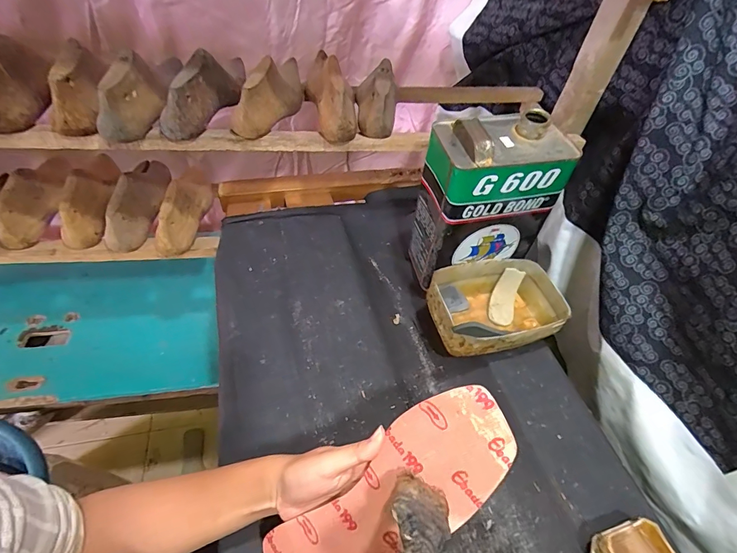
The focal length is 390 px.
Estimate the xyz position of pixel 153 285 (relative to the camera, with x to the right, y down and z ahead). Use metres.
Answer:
(-0.493, 0.020, 0.889)

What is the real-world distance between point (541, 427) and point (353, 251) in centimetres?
38.6

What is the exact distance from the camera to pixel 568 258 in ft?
2.513

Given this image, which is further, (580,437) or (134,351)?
(134,351)

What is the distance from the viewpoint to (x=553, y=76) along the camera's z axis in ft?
2.378

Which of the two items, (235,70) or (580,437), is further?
(235,70)

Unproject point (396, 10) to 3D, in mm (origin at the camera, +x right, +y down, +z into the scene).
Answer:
(65, -616, 898)

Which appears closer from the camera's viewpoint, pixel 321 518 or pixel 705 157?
pixel 321 518

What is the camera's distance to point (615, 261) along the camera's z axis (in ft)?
2.034

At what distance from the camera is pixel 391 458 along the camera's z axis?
312 mm

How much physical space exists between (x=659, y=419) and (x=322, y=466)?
55.0 cm

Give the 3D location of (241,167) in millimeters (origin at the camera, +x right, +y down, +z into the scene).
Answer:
(-327, -279, 995)

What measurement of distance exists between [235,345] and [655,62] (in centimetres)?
72.0

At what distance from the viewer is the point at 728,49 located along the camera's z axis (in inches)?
19.62

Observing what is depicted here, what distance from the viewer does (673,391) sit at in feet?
1.871

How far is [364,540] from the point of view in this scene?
310mm

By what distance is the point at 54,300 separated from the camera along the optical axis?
0.825 metres

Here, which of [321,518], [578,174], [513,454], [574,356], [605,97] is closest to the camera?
[513,454]

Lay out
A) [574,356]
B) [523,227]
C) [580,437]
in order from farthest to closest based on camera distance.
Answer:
[574,356]
[523,227]
[580,437]

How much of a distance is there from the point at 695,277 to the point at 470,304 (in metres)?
0.300

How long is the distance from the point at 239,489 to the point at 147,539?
8.4 cm

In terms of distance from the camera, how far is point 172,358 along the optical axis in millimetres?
779

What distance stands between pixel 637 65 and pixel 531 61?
9.25 inches
